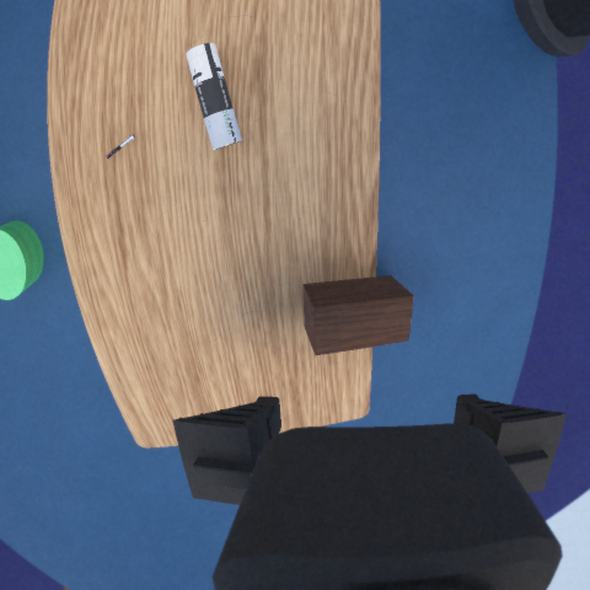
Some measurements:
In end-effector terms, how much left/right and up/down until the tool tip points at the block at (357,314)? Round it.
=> 0 cm left, then 3 cm up
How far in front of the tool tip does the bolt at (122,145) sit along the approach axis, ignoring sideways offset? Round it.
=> 4 cm
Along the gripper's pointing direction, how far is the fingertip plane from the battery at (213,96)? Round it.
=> 3 cm
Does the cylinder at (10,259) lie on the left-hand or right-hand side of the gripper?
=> left
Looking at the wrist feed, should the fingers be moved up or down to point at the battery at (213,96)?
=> up
